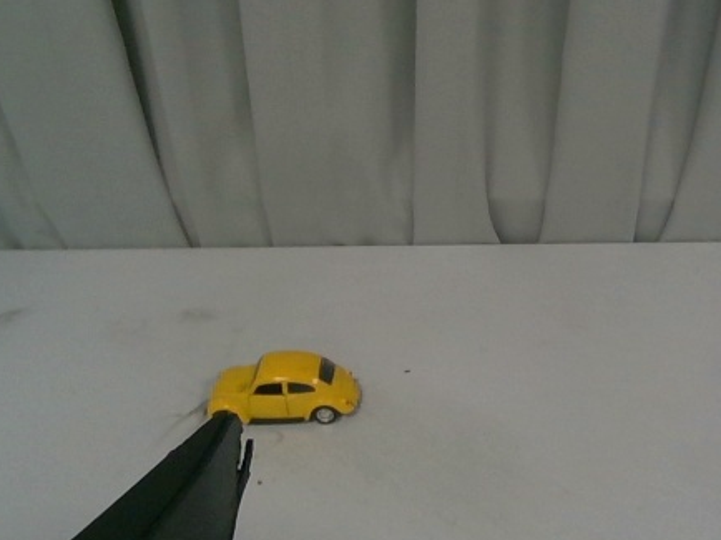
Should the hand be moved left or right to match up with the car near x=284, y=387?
Left.
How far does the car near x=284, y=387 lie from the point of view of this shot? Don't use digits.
Forty centimetres.
